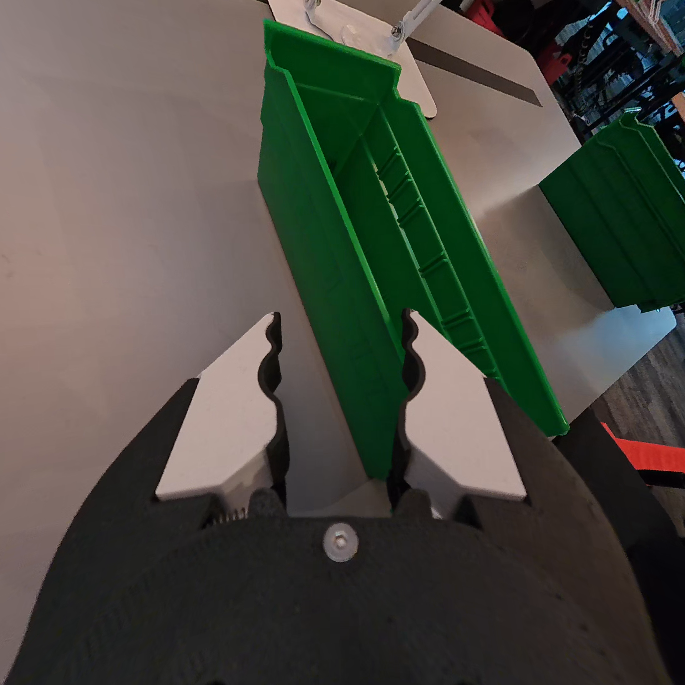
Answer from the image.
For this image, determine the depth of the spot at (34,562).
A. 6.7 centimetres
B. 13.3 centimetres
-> B
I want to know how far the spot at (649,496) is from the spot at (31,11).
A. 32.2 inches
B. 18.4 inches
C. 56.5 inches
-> A
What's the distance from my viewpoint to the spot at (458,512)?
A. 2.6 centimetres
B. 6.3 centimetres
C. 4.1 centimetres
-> B
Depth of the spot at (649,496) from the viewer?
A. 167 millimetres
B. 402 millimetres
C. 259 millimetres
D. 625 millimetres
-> B
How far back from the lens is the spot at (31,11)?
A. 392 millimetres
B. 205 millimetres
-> B
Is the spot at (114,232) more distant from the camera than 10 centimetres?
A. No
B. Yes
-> B
